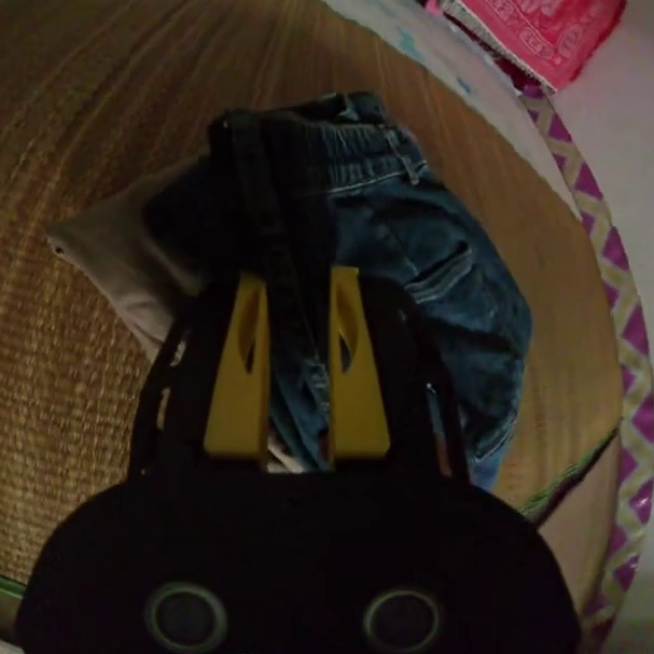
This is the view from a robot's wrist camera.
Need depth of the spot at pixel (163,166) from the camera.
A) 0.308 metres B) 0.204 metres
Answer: B)
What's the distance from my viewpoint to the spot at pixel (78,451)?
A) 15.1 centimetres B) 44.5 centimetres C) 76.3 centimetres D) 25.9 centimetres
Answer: A)
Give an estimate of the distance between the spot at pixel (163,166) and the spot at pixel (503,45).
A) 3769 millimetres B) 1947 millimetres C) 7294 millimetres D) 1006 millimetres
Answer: B)
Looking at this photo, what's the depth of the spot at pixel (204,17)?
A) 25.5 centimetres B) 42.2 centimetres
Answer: A)
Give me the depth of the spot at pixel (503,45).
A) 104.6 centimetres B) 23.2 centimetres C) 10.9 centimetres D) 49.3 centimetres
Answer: A)
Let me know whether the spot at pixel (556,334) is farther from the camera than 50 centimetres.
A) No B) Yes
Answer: B)
